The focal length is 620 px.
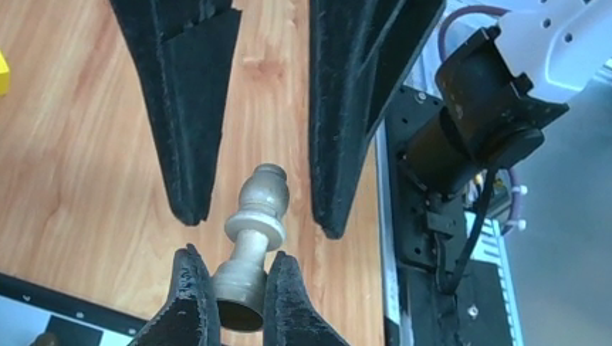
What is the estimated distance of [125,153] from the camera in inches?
17.14

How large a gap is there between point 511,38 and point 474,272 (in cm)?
19.8

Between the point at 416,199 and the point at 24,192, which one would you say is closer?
the point at 24,192

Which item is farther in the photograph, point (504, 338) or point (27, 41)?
point (504, 338)

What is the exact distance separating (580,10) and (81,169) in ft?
1.13

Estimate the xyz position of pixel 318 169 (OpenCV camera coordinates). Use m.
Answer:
(0.002, -0.001, 0.138)

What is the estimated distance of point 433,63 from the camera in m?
0.68

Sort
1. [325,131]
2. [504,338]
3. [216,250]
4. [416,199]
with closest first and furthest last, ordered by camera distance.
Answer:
[325,131], [216,250], [504,338], [416,199]

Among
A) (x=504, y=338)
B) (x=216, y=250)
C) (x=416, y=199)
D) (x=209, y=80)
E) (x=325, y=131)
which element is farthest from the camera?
(x=416, y=199)

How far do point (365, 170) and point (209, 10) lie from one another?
392mm

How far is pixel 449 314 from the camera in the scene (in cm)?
49.5

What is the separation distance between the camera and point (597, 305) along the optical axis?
1.911 ft

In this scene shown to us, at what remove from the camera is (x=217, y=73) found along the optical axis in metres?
0.17

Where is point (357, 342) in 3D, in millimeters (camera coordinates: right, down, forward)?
(36, 122, 442)

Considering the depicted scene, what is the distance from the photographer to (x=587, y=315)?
0.57m

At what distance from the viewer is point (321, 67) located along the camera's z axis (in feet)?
0.43

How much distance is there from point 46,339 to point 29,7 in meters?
0.28

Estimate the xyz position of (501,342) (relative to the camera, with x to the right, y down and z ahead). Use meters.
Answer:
(0.156, 0.137, 0.503)

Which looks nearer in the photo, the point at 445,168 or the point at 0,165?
the point at 0,165

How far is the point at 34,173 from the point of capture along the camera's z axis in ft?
1.29

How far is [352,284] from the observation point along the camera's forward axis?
0.47 meters

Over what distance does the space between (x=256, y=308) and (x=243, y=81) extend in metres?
0.44

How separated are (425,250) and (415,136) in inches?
4.01
